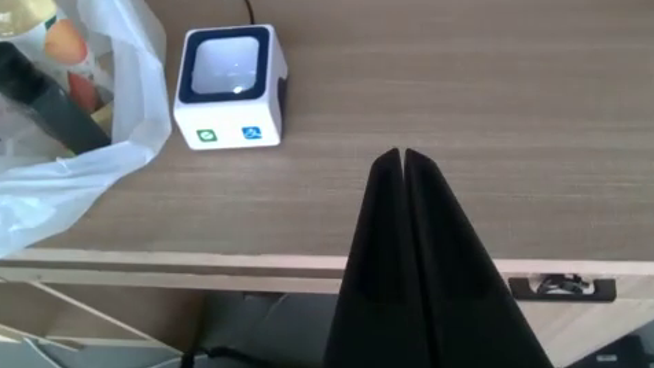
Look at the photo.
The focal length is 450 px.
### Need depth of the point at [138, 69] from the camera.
About 0.46 m

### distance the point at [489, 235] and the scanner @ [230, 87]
About 0.28 m

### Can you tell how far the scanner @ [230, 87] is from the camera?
About 0.44 m

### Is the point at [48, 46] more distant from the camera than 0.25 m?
Yes

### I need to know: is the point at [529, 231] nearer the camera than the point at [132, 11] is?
Yes

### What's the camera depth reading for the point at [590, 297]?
About 0.43 m

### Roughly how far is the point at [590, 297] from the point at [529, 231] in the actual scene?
About 0.12 m

